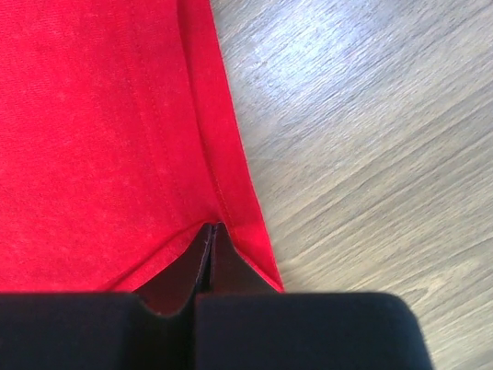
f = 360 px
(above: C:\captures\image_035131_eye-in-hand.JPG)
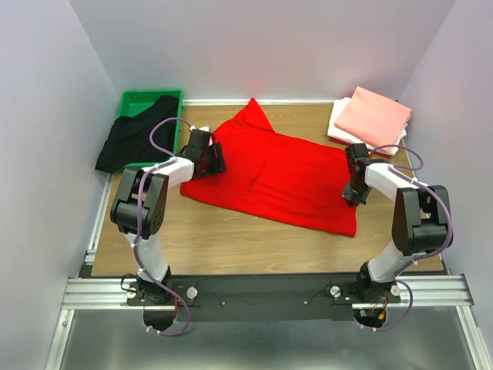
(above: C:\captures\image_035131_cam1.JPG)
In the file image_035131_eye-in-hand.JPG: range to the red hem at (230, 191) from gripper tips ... 1.9 centimeters
